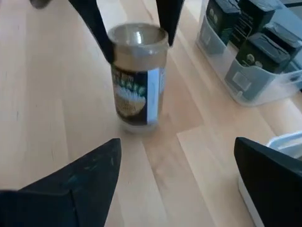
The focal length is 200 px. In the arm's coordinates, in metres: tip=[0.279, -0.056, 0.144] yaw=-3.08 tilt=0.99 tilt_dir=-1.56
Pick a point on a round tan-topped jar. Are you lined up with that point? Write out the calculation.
Round tan-topped jar: pixel (138, 79)
Where the gripper would land if lowered straight down: (157, 206)
Offset right in the picture ≈ -0.026 m
Offset up in the picture ≈ 0.093 m
Picture right, in the arm's axes = (cos(yaw), sin(yaw)) = (cos(-3.08), sin(-3.08)) = (-0.998, -0.062)
Picture up, in the arm's axes = (-sin(yaw), cos(yaw)) = (0.062, -0.998)
Move = offset right × picture right + offset up × picture up = -0.026 × (-0.998, -0.062) + 0.093 × (0.062, -0.998) = (0.032, -0.091) m
Goal = tip + move = (0.279, -0.056) + (0.032, -0.091) = (0.311, -0.147) m
Length of the move = √(0.032² + (-0.091)²) = 0.096 m
Lined up (within 0.02 m)? 0.096 ≥ 0.02, so no
